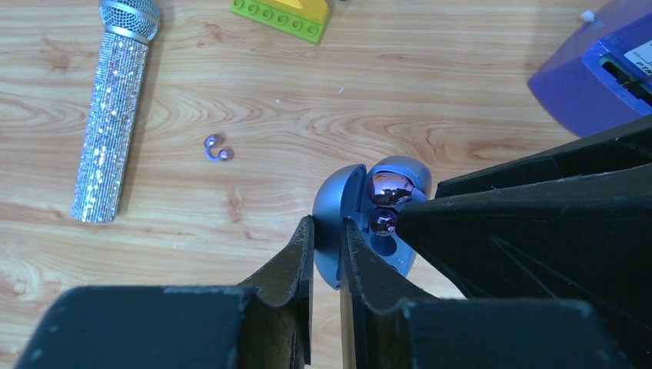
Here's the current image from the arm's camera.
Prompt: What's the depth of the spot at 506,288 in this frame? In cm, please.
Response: 9.5 cm.

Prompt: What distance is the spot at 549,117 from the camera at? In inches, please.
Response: 11.8 in.

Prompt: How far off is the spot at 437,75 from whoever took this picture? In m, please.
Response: 0.312 m.

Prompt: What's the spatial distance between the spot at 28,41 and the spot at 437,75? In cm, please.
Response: 44.6 cm.

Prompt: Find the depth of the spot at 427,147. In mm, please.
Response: 316 mm.

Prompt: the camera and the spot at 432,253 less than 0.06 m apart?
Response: No.

